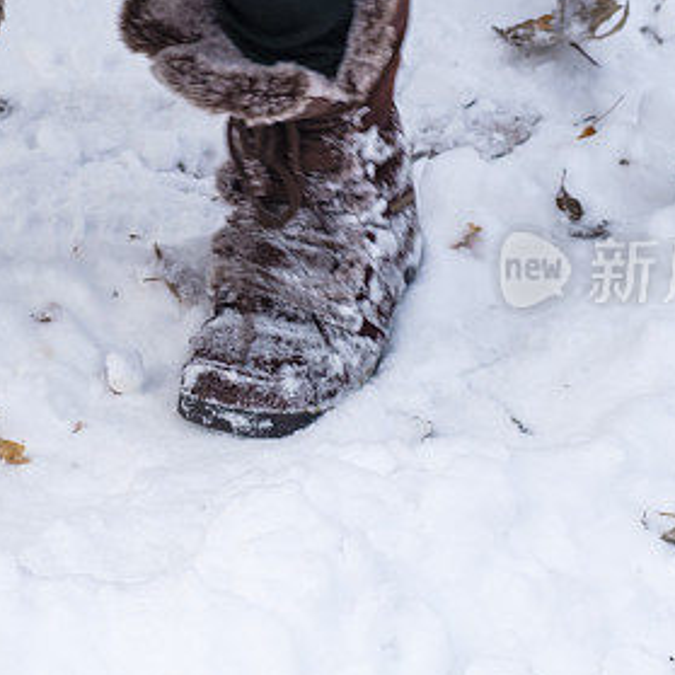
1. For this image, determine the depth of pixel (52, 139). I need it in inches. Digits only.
60.4
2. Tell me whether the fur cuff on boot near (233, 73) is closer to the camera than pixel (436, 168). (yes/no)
yes
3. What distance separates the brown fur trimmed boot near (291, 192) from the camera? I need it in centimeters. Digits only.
134.9
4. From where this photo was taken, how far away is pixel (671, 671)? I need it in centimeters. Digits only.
114.0
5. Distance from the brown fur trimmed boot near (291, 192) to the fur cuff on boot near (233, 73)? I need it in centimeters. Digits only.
10.5
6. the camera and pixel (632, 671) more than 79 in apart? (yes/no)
no
